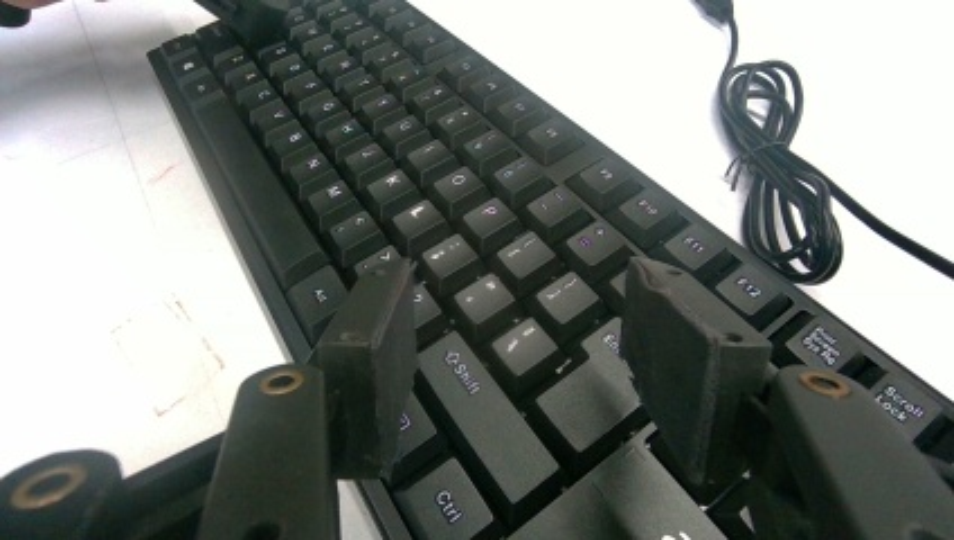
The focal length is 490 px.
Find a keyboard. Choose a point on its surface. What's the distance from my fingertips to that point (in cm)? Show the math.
Where the fingertips would meet: pixel (514, 297), depth ≈ 11.2 cm
Keyboard: pixel (383, 154), depth ≈ 18.1 cm
Ahead = object depth − fingertip depth = 18.1 − 11.2 = 6.9 cm
Right of the fingertips ≈ -4.3 cm
Down from the fingertips ≈ -4.9 cm
Straight-line distance = √(ahead² + right² + down²) = √(6.9² + (-4.3)² + (-4.9)²) = 9.5 cm
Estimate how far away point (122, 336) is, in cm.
16.7
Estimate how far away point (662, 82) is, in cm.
22.9
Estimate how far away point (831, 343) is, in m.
0.123
